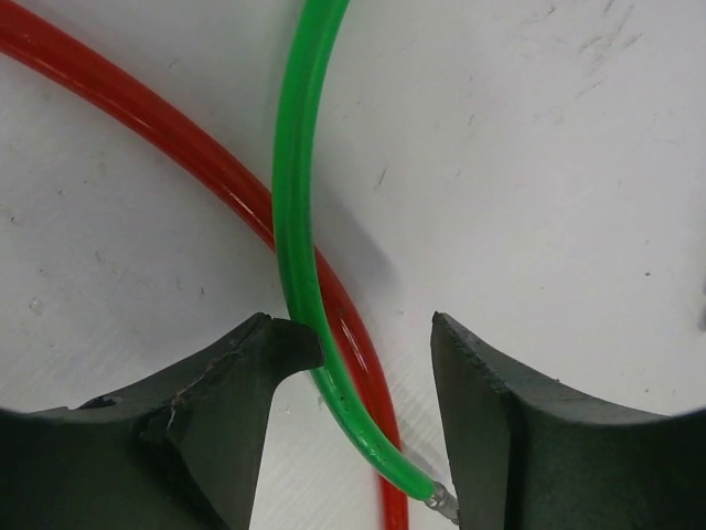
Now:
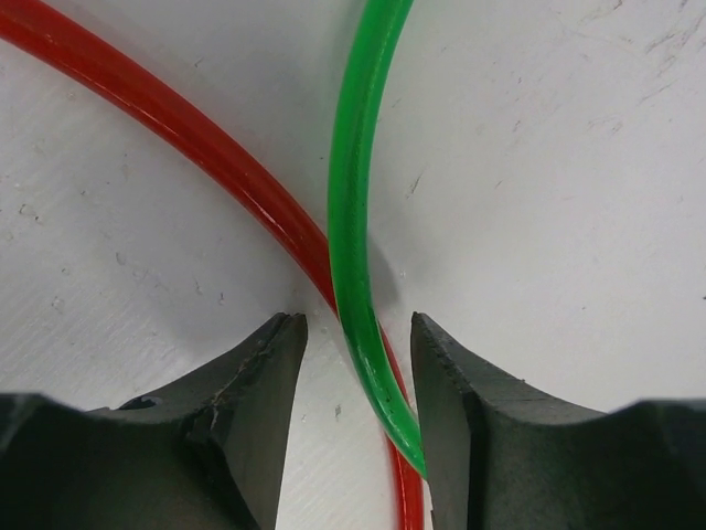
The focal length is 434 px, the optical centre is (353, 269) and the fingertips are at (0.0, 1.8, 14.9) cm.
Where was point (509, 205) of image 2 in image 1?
[469, 195]
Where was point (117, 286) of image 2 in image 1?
[97, 285]
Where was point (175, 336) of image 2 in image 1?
[158, 334]
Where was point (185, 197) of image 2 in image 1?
[164, 192]
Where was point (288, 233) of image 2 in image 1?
[267, 226]
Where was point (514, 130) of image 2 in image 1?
[469, 124]
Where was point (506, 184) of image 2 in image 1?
[465, 175]
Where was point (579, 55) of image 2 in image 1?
[521, 55]
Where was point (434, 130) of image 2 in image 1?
[395, 125]
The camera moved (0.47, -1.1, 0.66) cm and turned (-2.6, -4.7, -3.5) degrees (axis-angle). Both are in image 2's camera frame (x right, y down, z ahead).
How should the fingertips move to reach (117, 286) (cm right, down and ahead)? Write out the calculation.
In image 1: (97, 285)
Lens distortion: small
Corrected for the turn = (97, 285) rotated by (2.6, 4.7, 3.5) degrees = (143, 251)
Shift in y = 251 - 286 = -35 px
Pixels from centre = 251 - 269 = -18 px
Depth = (focal length × move down - pixels from centre × move ahead) / shift = (434 × (-1.1) - (-18) × 0.66) / (-35) = (-477.4 - (-11.88)) / (-35) = -465.52 / (-35) = 13.3 cm
Right of the camera = (x - centre x) × depth / focal length = (117 - 353) × 13.3 / 434 = -7.2 cm
Down from the camera = (y - centre y) × depth / focal length = (286 - 269) × 13.3 / 434 = 0.5 cm
From the fingertips = (right, down, depth) - fingertips = (-7.2, 0.5, 13.3) - (0.0, 1.8, 14.9) = (-7.2, -1.3, -1.6) cm
If I closed now, would that point be between the fingertips? no
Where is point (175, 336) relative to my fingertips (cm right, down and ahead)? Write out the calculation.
In image 1: (158, 334)
Lens distortion: small
Corrected for the turn = (158, 334) rotated by (2.6, 4.7, 3.5) degrees = (197, 302)
Shift in y = 302 - 336 = -34 px
Pixels from centre = 302 - 269 = 33 px
Depth = (focal length × move down - pixels from centre × move ahead) / shift = (434 × (-1.1) - 33 × 0.66) / (-34) = (-477.4 - 21.78) / (-34) = -499.18 / (-34) = 14.7 cm
Right of the camera = (x - centre x) × depth / focal length = (175 - 353) × 14.7 / 434 = -6.0 cm
Down from the camera = (y - centre y) × depth / focal length = (336 - 269) × 14.7 / 434 = 2.3 cm
From the fingertips = (right, down, depth) - fingertips = (-6.0, 2.3, 14.7) - (0.0, 1.8, 14.9) = (-6.0, 0.5, -0.2) cm
If I closed now, would that point be between the fingertips? no
